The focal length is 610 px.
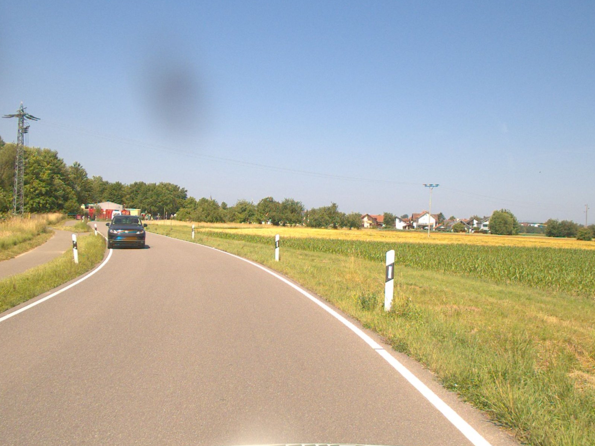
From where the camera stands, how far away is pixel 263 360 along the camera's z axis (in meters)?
6.78

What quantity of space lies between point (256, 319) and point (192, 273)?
8.68 meters

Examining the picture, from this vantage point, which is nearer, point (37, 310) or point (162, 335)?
point (162, 335)

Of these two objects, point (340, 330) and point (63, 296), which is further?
point (63, 296)

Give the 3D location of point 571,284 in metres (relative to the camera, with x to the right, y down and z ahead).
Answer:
(10.18, 2.20, 22.83)

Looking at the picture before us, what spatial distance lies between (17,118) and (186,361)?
75.2m

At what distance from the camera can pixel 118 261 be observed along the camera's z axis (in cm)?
2332

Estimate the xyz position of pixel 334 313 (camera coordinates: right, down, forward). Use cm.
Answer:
(61, 143, 1007)

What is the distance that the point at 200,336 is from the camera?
808 cm

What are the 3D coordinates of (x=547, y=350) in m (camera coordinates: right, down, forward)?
(3.86, 1.87, 9.45)

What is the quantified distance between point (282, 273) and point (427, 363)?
11574mm

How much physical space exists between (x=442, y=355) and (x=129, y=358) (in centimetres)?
341

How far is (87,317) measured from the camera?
957cm

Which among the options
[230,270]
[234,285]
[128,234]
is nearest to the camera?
[234,285]

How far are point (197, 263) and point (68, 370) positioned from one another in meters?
16.1

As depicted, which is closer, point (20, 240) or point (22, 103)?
point (20, 240)

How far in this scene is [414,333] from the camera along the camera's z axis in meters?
7.81

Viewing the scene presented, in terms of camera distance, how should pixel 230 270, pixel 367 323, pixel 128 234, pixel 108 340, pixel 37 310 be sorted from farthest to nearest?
1. pixel 128 234
2. pixel 230 270
3. pixel 37 310
4. pixel 367 323
5. pixel 108 340

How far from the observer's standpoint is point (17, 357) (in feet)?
22.5

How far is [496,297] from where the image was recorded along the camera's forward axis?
18.9 m

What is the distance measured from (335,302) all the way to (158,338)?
4.38 m

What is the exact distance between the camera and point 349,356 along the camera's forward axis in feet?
22.6

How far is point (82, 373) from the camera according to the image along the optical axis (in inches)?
241
